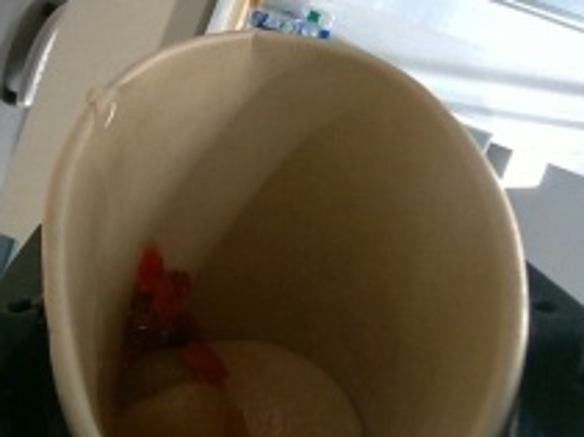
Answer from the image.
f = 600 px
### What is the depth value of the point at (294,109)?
approximately 10cm

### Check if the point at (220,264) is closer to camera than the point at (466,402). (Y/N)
N

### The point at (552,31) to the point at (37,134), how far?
approximately 120cm

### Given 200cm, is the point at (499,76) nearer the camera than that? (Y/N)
Y

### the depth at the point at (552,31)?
approximately 141cm

